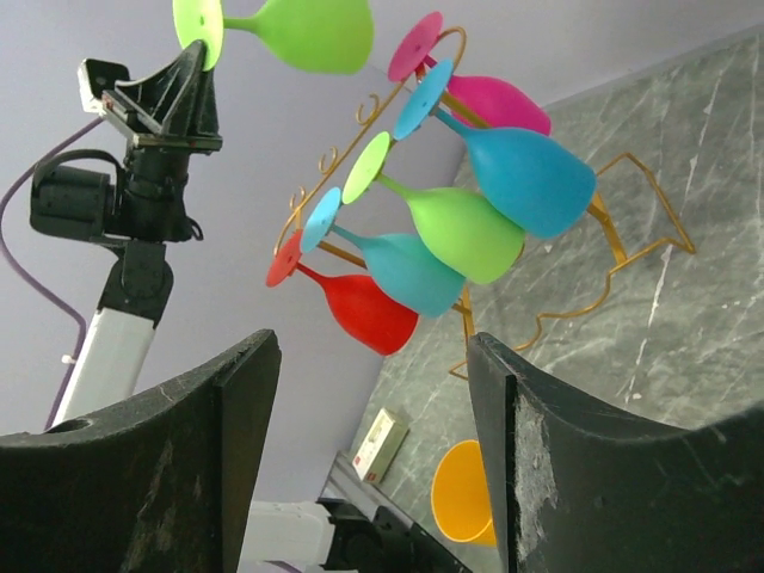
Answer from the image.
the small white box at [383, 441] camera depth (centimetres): 75.6
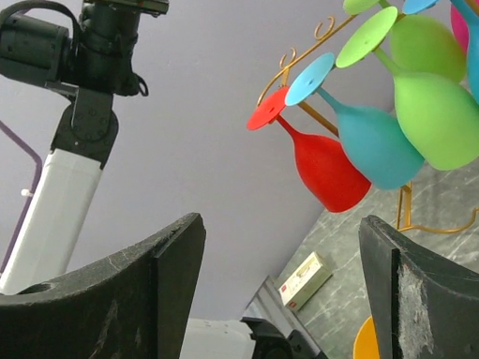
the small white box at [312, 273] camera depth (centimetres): 70.6
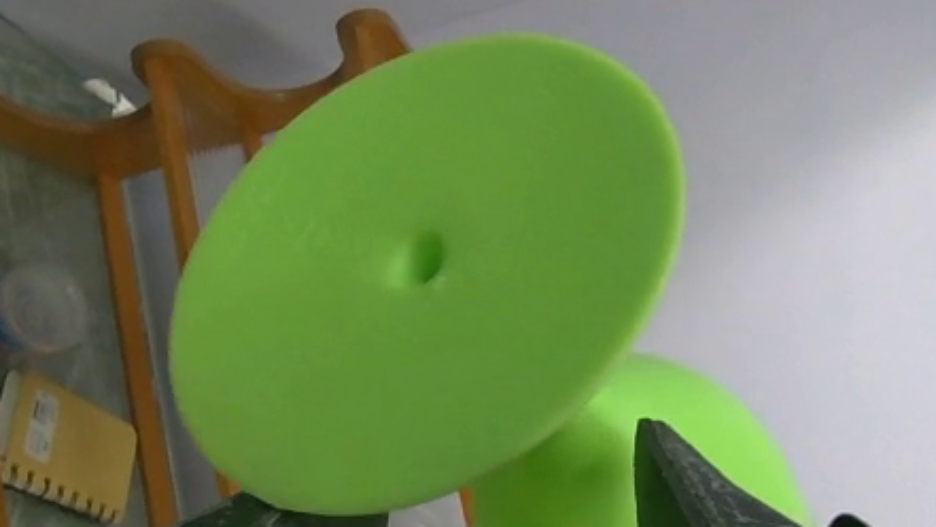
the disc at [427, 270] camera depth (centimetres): 10.5
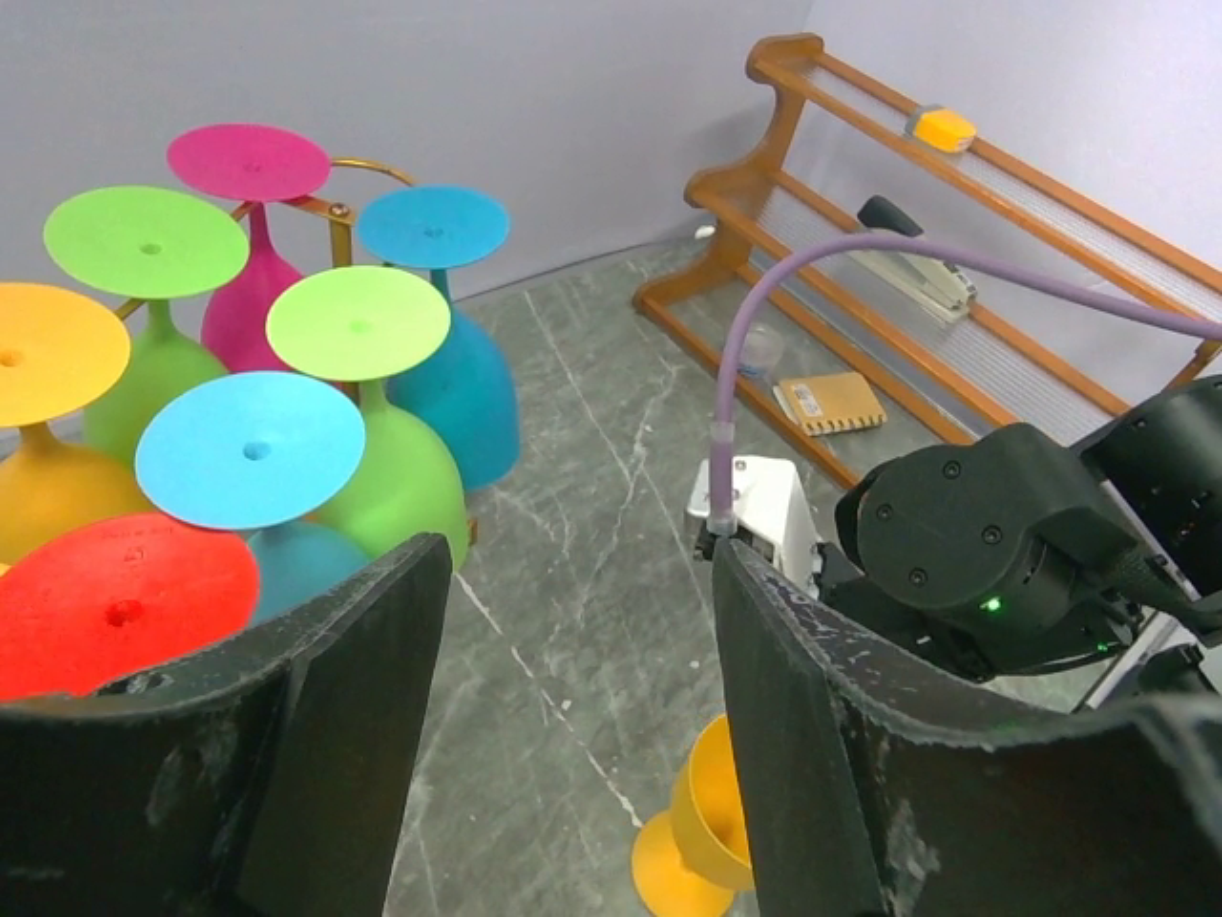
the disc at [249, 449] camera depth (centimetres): 26.3
